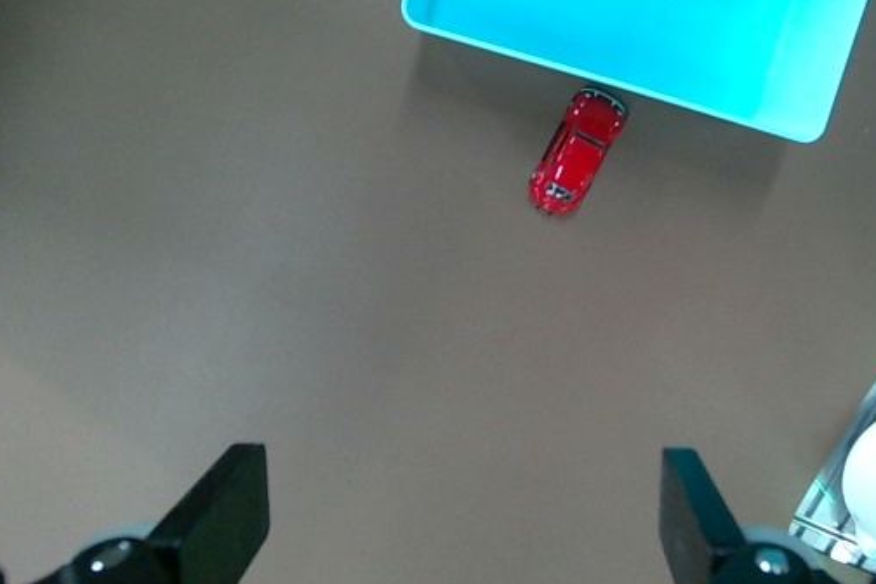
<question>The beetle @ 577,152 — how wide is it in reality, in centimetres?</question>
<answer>Something like 4.3 cm.</answer>
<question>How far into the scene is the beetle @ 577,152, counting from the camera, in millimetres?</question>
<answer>It's roughly 512 mm from the lens.</answer>
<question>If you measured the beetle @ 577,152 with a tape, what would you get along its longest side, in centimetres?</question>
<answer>Best guess, 10.2 cm.</answer>
